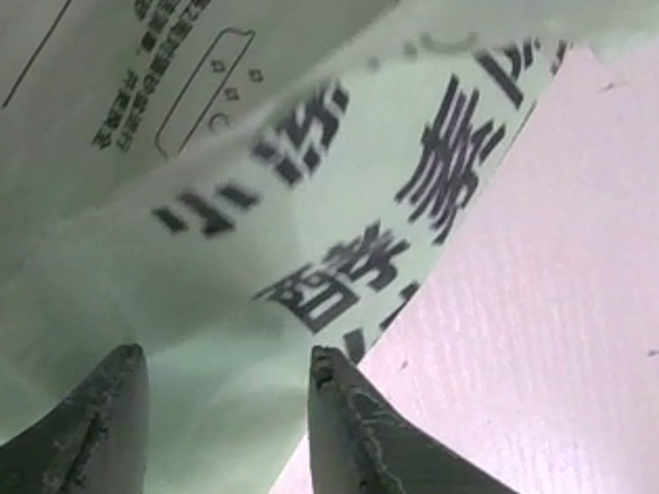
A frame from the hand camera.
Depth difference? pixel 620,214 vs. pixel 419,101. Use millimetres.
Pixel 620,214 is farther from the camera than pixel 419,101 by 43 millimetres.
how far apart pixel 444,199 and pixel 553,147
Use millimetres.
Measured in 3D, the distance from pixel 444,199 to pixel 553,147 is 34 millimetres.
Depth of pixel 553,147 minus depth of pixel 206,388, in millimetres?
Along the optical axis, pixel 553,147 is offset behind pixel 206,388 by 33 millimetres.
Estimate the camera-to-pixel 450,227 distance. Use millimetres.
Pixel 450,227 lies at roughly 169 millimetres from the camera.
